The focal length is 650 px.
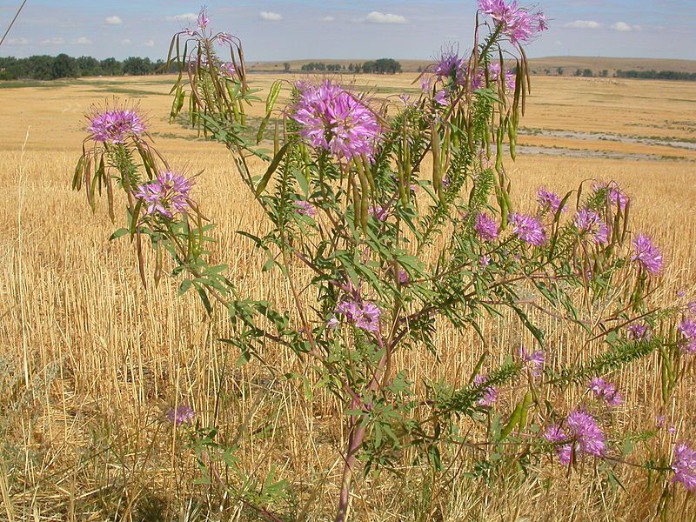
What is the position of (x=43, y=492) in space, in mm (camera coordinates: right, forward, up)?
(-988, 2121, -751)

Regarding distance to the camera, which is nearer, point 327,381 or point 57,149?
point 327,381

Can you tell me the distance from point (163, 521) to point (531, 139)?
37.3 metres

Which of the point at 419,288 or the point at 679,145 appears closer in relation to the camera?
the point at 419,288

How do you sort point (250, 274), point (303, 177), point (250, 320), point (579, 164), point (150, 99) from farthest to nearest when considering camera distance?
point (150, 99) → point (579, 164) → point (250, 274) → point (250, 320) → point (303, 177)

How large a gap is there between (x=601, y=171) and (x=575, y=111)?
48664 millimetres

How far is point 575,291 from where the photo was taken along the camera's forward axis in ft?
14.4

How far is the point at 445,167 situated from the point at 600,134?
4629 centimetres

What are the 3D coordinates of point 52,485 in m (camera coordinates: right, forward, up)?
(-0.97, 2.14, -0.74)

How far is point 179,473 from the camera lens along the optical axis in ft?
7.66

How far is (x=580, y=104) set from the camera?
69.6 meters

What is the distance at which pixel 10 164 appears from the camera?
1162 cm

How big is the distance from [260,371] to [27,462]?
4.32ft

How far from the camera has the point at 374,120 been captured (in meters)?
1.11

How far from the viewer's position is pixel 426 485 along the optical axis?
2.14m

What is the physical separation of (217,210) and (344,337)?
18.8 feet

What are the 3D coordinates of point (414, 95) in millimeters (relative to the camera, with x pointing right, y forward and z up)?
(163, 1599, 405)

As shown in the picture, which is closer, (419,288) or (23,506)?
(419,288)

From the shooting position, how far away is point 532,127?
150 feet

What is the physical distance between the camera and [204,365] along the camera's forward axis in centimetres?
284

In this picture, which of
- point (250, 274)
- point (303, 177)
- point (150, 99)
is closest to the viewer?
point (303, 177)

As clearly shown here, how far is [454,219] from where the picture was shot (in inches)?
67.4

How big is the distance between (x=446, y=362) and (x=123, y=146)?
2.26 m
